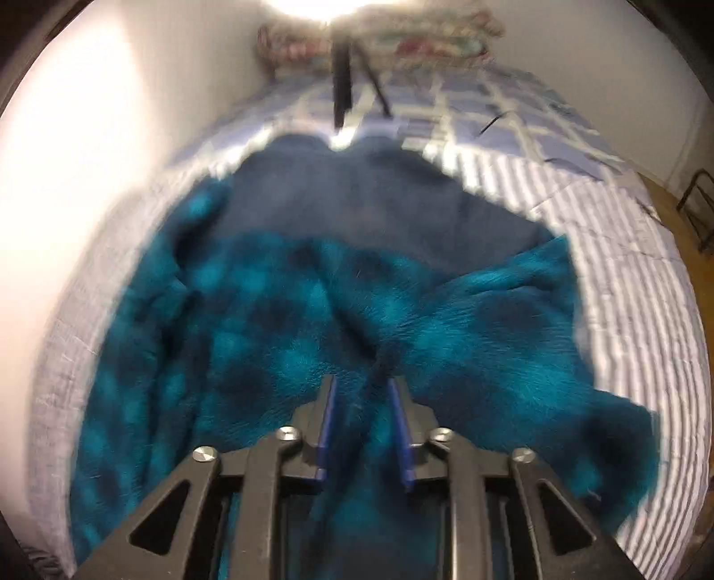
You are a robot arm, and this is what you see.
What is the Euclidean distance between the tripod at column 342, row 85 and the garment at column 277, row 321?
Answer: 38.3 centimeters
More than 10 centimeters between the camera and the garment at column 277, row 321? Return a boolean.
Answer: true
Looking at this photo, what's the depth of the point at column 319, row 311?
Answer: 18.6 centimeters
Need the closer of the point at column 338, row 209 and the tripod at column 342, row 85 to the camera.
Answer: the point at column 338, row 209
Check the photo: how much farther is the point at column 571, row 203 than the point at column 274, row 360?
Answer: 6.2 centimeters
